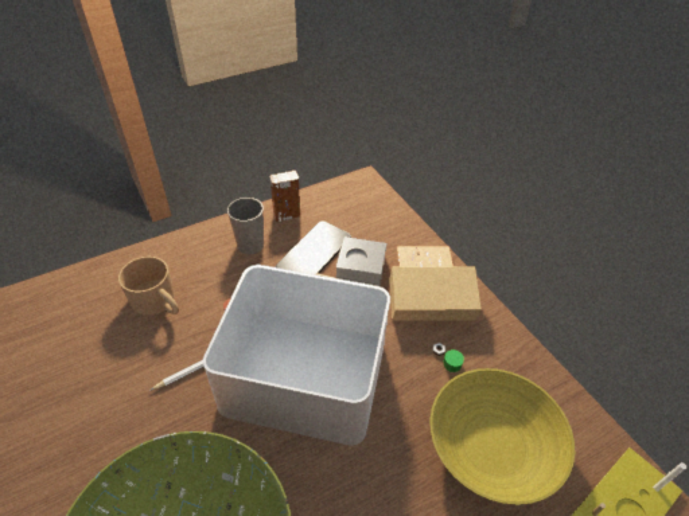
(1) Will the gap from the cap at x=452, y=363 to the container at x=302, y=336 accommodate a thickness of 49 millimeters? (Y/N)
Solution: Y.
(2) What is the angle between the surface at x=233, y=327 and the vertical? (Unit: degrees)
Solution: 0
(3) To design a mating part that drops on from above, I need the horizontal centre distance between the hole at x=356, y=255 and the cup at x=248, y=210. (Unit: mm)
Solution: 194
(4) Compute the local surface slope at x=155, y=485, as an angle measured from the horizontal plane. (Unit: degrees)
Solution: 43
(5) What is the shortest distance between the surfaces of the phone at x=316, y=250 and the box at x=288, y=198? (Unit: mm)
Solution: 41
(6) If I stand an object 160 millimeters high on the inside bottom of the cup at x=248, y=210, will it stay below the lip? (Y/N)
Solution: N.
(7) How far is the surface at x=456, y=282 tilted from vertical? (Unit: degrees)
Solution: 75
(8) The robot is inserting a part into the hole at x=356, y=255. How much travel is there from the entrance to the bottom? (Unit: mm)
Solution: 7
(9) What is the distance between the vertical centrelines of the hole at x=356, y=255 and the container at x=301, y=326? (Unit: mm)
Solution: 218
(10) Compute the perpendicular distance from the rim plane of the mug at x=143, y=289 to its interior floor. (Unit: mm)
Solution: 53
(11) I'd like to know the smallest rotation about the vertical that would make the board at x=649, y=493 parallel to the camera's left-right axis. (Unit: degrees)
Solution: 40
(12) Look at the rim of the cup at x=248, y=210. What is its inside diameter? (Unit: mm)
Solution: 55
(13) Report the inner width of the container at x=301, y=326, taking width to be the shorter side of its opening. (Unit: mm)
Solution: 174
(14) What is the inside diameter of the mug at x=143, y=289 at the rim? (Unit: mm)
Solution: 69
